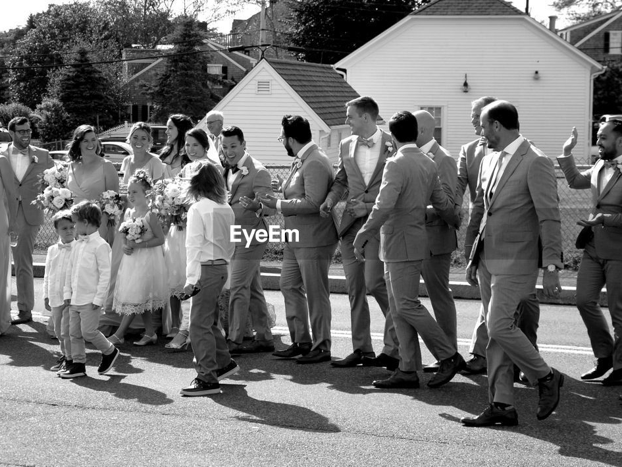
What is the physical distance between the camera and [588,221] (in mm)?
7213

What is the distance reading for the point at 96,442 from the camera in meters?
5.81

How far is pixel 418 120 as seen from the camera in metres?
7.84

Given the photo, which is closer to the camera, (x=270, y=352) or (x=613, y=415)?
(x=613, y=415)

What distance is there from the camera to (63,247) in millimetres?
7889

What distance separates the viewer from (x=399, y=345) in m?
7.33

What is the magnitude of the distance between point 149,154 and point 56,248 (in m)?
1.73

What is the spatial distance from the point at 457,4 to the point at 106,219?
111 ft

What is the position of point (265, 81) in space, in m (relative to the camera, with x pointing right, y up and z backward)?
(-1.61, 5.39, -32.91)

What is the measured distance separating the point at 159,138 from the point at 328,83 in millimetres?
17325

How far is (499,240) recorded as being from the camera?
6.12 metres

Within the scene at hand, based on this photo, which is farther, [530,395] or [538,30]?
[538,30]

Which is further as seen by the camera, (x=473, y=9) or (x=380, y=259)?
(x=473, y=9)

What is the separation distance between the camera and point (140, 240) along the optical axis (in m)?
8.72

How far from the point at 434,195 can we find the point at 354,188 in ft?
3.08

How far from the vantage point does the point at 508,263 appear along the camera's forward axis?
6.05 meters

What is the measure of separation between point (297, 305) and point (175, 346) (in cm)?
125

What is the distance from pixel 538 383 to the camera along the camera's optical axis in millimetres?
6132

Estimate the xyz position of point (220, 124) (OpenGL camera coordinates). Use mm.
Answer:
(-967, 1165, -9902)

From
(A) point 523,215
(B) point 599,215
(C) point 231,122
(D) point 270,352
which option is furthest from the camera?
(C) point 231,122

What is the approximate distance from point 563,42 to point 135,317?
3424 cm

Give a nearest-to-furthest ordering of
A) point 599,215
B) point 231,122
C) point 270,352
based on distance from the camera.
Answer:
1. point 599,215
2. point 270,352
3. point 231,122

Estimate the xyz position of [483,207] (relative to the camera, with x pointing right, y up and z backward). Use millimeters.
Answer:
(1336, 199, -7134)
